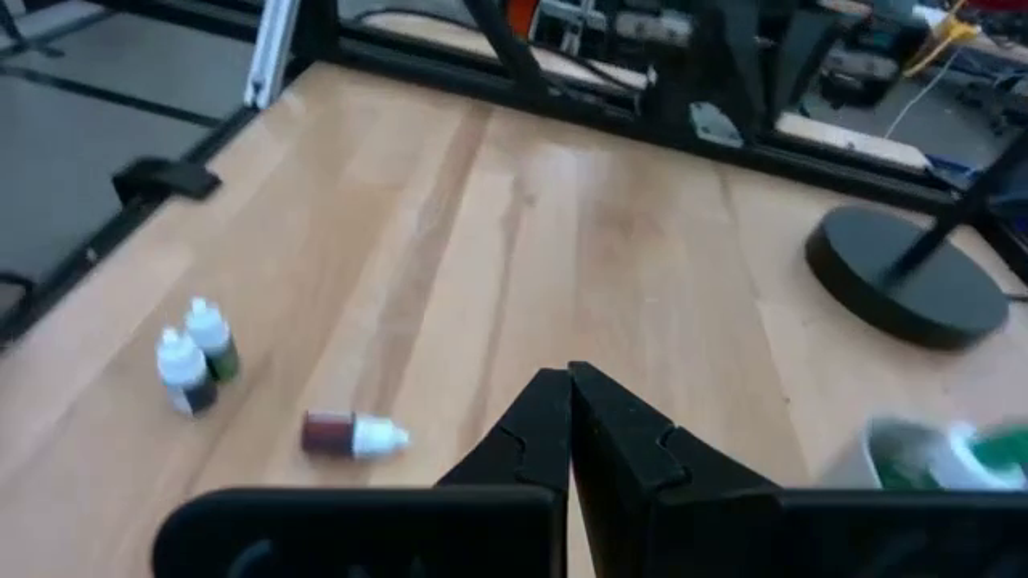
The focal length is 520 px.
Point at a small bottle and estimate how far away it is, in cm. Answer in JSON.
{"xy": [204, 321], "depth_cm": 23.5}
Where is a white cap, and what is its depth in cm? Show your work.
Pixel: (180, 355)
Opposite edges: (181, 336), (181, 387)
Size in the image = 387 - 336 = 51 px
Real size ~ 2.3 cm
Depth = focal length * real size / size in the image = 520 * 2.3 / 51 = 23.5 cm
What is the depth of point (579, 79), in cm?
54.6
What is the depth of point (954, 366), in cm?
38.5
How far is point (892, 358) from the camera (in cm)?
37.6
